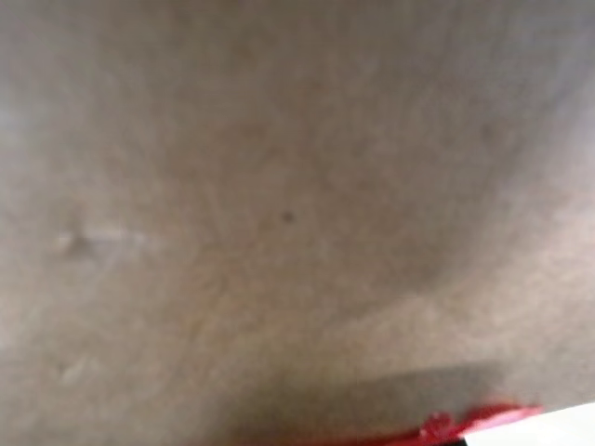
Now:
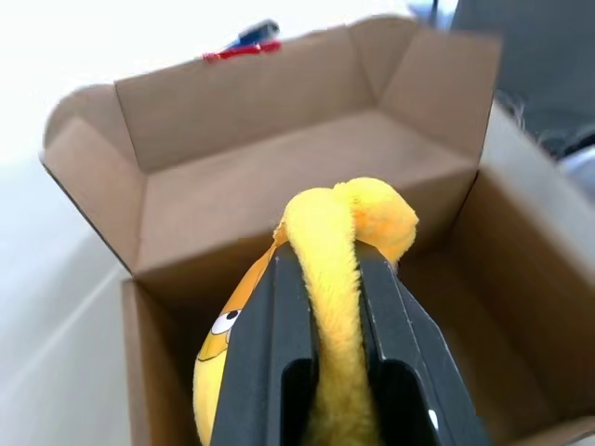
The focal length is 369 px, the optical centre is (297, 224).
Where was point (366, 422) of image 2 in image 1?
out of view
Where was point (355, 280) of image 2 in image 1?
moved
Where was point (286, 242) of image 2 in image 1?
moved
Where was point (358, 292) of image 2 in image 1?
moved
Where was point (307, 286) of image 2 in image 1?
moved
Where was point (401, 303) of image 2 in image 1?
on the gripper
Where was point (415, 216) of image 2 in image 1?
out of view
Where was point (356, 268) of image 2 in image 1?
moved
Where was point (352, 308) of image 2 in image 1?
moved
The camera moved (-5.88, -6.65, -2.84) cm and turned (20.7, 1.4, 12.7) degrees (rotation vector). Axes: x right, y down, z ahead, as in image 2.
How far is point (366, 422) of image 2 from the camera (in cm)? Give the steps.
Same point in image 1: out of view, so can't triangulate
Estimated depth ≈ 5.9 cm
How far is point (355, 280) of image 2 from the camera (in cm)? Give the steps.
Same point in image 1: it moved, so can't triangulate
Estimated depth ≈ 6.8 cm
